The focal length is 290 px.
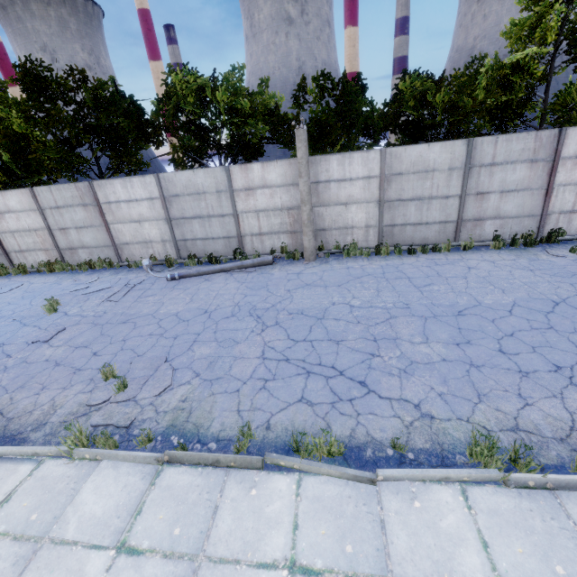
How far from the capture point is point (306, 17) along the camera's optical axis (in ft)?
200

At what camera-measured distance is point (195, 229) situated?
41.3 feet

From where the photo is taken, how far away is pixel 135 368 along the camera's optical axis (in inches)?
249

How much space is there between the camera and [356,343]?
6.32m

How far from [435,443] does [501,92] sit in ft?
46.9

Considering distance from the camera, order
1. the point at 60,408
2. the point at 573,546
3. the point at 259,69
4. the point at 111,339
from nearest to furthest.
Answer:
the point at 573,546, the point at 60,408, the point at 111,339, the point at 259,69

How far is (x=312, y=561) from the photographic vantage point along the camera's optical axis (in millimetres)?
3045

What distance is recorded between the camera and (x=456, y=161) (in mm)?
10242

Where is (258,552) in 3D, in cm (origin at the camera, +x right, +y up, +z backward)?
(-33, -289, -316)

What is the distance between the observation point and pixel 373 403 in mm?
4816

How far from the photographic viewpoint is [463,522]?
3.21 m

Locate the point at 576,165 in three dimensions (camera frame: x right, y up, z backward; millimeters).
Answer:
(9899, 4229, -9914)

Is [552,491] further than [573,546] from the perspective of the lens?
Yes

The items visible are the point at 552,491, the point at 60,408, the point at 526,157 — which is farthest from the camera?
the point at 526,157

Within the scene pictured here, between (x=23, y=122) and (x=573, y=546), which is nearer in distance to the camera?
(x=573, y=546)

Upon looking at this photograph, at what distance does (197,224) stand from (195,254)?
1.39 m

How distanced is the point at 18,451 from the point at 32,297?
8.67 metres

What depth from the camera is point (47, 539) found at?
3486mm

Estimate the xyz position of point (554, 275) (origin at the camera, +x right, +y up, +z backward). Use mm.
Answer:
(7597, 373, -8227)

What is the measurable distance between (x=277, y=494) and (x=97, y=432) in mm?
3300

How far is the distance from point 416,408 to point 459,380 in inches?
42.4

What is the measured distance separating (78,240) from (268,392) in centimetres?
1325

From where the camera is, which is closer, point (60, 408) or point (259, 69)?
point (60, 408)
